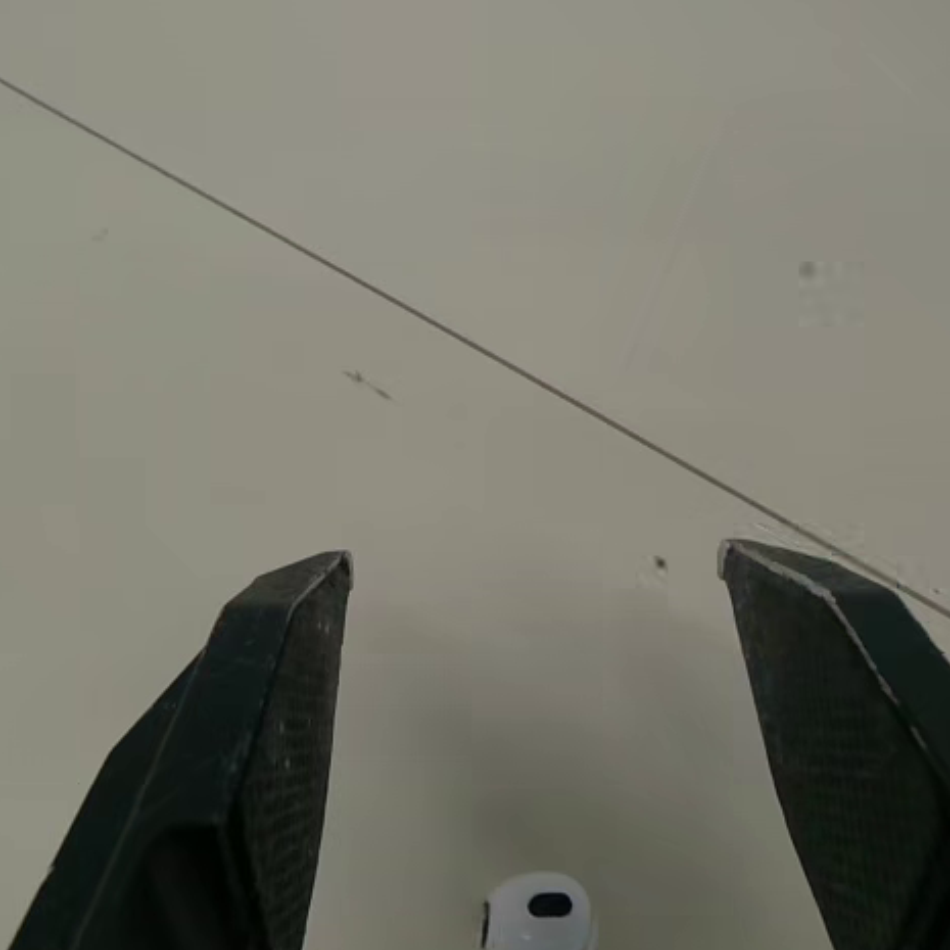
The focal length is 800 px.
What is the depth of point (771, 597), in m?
0.09
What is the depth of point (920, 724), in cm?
6.2
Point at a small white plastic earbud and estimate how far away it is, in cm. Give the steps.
Pixel: (538, 932)
Edges: (483, 925), (595, 925)
Span in pixels = 595 - 483 = 112 px
Physical span ≈ 1.5 cm
Distance = focal length * physical span / span in pixels = 800 * 1.5 / 112 = 10.7 cm
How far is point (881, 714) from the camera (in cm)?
6.5
